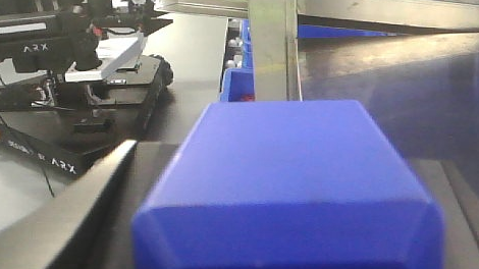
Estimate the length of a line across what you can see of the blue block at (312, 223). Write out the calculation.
Actual span ≈ 4.1 cm
Endpoints: (132, 223), (441, 223)
Span in the image = 441 − 132 = 309 px
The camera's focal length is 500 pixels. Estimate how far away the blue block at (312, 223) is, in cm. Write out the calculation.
Depth = focal length × actual span ÷ span in the image = 500 × 4.1 ÷ 309 = 6.6 cm
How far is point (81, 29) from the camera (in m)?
1.213
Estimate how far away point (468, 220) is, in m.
0.088
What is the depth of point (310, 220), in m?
0.067
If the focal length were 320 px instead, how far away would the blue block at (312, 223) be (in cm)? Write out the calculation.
Depth = focal length × actual span ÷ span in the image = 320 × 4.1 ÷ 309 = 4.2 cm
